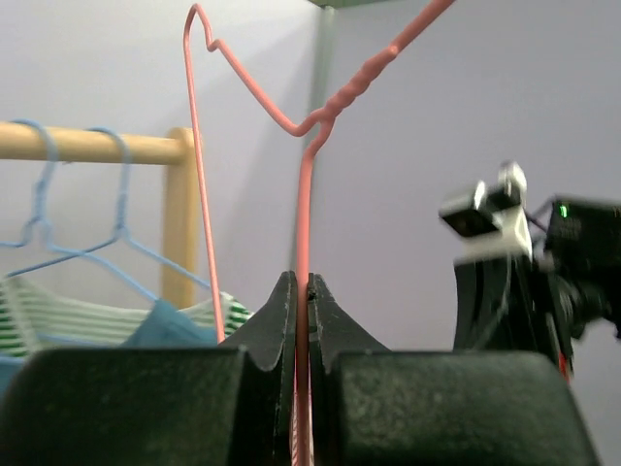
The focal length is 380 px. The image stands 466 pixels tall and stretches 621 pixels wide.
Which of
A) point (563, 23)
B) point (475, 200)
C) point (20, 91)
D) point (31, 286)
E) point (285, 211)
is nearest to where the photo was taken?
point (475, 200)

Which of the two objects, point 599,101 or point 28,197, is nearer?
point 28,197

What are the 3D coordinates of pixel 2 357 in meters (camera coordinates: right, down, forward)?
(-0.285, 0.112, 0.345)

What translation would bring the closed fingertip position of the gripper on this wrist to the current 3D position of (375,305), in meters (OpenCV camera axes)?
(0.167, 0.160, 0.838)

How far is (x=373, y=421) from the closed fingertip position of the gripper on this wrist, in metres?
0.116

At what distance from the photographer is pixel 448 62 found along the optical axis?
2.712ft

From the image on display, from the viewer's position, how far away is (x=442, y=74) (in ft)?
2.743

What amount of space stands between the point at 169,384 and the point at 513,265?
0.300 metres

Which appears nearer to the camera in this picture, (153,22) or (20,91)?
(20,91)

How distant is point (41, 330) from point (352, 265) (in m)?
0.737

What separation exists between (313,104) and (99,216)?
0.641m

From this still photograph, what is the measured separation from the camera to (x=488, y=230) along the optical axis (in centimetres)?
30.8

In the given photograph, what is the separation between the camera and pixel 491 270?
0.293 metres

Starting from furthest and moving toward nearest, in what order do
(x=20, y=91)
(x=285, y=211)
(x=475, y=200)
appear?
(x=285, y=211)
(x=20, y=91)
(x=475, y=200)

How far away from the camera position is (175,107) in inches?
28.23

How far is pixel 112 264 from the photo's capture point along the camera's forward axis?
0.677 m

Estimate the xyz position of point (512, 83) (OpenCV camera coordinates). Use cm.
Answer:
(40.6, -30.8, 75.6)

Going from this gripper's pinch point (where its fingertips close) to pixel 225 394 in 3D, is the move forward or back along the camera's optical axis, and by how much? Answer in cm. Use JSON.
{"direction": "back", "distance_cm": 11.3}

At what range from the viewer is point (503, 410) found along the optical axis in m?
0.031

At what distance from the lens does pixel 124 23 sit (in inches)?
24.05

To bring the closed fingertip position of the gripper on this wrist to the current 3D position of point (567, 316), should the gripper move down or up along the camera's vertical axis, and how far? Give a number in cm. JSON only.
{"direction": "down", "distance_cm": 4.4}

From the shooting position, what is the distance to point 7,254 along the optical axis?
546 mm

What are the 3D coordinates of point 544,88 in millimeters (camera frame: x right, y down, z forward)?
(451, -286, 724)

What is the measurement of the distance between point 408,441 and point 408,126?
93.4 cm

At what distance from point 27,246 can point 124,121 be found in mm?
252

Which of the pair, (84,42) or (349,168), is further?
(349,168)

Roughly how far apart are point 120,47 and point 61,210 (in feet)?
0.928
